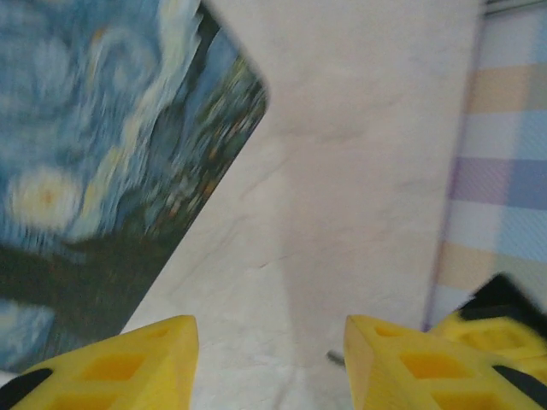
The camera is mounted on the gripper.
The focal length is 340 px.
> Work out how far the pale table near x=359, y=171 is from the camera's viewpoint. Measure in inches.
15.9 inches
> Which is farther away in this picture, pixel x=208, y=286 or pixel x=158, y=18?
Pixel x=208, y=286
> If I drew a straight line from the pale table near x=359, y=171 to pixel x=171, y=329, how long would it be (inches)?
14.0 inches
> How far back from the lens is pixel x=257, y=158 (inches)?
11.4 inches
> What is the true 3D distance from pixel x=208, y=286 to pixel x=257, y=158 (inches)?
4.5 inches
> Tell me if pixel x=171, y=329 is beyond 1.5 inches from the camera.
Yes
